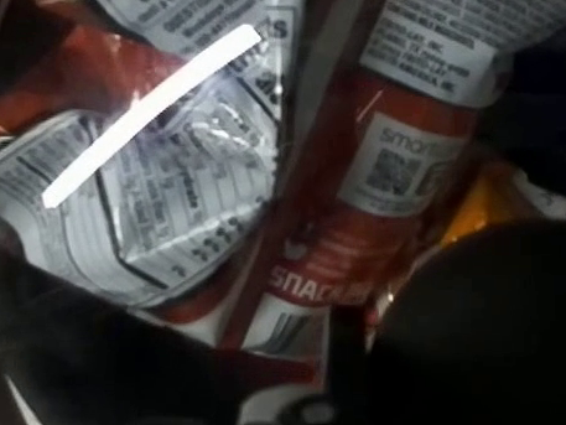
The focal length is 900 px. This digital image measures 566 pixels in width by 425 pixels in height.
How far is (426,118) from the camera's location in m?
0.214

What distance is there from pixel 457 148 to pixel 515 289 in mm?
75

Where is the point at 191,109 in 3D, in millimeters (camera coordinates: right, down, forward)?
(-21, -24, 216)

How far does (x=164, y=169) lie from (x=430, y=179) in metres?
0.064

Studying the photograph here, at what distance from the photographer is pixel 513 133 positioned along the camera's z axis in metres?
0.241

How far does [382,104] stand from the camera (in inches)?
8.43

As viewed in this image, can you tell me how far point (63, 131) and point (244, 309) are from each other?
0.062 metres

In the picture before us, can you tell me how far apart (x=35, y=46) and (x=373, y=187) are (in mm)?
91

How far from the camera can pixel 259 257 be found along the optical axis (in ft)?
0.738

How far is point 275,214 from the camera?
0.220 meters

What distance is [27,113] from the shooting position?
0.752ft

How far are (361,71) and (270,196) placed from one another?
36 mm

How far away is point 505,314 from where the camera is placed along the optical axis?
148 mm

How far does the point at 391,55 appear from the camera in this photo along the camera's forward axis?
21.1 centimetres

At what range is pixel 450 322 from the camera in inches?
5.86

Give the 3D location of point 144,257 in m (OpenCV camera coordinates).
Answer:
(-0.033, 0.011, 0.218)

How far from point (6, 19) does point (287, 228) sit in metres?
0.088

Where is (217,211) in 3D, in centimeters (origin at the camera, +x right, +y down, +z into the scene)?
(-1.5, 0.0, 21.5)
